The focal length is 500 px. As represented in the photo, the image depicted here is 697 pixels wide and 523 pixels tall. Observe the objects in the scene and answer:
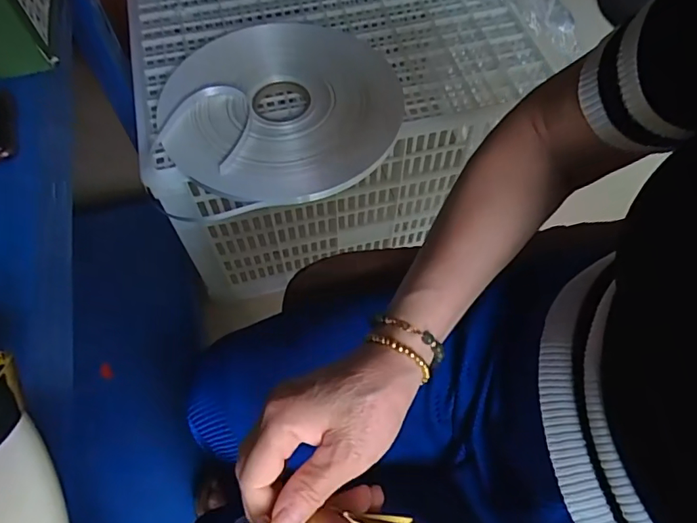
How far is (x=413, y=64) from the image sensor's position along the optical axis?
0.840m

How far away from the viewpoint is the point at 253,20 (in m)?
0.927

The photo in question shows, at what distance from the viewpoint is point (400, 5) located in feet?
3.027

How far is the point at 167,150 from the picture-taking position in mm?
723

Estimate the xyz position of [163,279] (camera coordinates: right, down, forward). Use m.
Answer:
(-0.359, 0.035, 0.967)

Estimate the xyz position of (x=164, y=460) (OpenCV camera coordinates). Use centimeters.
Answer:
(-30.6, 33.1, 83.0)

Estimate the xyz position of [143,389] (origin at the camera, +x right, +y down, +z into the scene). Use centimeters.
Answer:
(-36.0, 22.4, 87.5)

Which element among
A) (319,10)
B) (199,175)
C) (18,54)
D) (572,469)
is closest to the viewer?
(572,469)

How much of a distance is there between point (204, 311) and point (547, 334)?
0.793 meters

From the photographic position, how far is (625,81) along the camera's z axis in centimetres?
26.0

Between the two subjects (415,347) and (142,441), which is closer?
(415,347)

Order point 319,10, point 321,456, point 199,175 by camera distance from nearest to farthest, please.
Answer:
point 321,456 < point 199,175 < point 319,10

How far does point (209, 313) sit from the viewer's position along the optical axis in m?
1.018

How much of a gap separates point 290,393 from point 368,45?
0.755 m

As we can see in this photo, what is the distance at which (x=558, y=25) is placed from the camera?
1143 mm

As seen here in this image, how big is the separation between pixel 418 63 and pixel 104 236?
637 millimetres

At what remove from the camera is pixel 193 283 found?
100.4 centimetres

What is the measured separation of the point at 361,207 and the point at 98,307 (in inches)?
19.50

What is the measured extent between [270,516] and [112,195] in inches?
39.53

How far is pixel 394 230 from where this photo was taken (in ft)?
3.286

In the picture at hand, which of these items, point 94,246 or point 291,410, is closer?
point 291,410

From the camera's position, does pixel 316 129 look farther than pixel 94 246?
No

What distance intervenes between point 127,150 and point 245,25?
35.3cm
